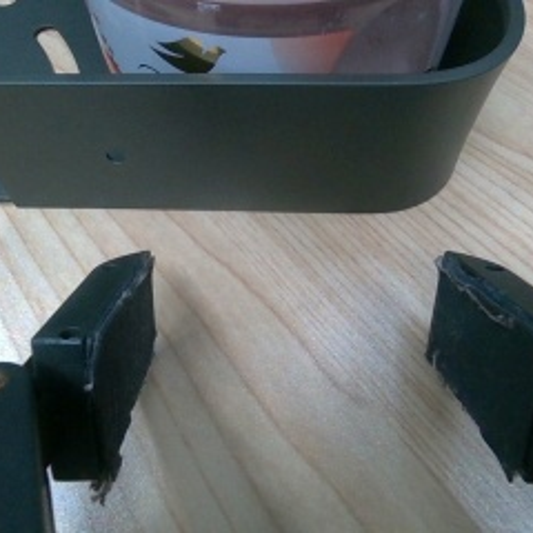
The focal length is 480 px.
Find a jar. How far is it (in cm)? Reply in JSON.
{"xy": [265, 38], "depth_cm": 8.7}
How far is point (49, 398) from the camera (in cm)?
6.4
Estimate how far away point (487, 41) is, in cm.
10.7
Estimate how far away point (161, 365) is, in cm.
10.7
